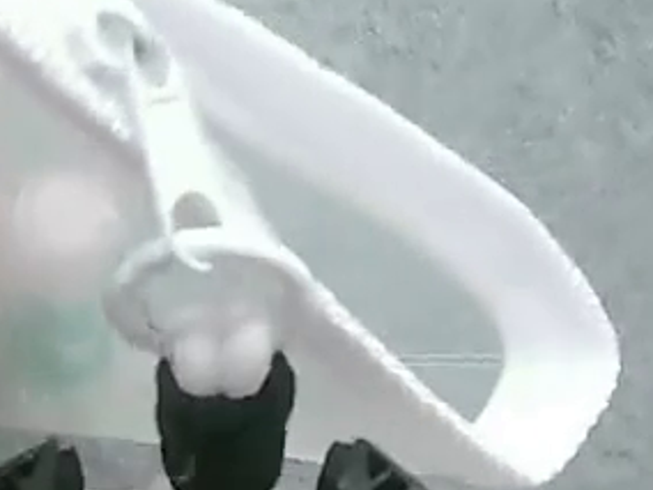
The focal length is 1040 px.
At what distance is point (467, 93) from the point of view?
1.524 ft

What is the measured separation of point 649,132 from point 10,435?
316 mm

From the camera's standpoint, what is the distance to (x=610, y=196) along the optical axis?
0.469m

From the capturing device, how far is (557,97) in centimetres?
48.4

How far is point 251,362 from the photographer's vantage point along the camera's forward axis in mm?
132

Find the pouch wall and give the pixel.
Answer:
(33,238)

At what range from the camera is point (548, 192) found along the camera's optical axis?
456 mm

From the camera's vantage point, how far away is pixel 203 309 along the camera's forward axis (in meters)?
0.129

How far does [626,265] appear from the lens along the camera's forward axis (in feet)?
1.490

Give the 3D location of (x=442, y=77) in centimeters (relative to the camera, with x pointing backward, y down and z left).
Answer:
(-46.3, -7.1, -4.8)

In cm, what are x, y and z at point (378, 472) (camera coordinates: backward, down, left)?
(-13.1, 2.8, -0.6)

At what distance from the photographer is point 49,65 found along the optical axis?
0.125 meters
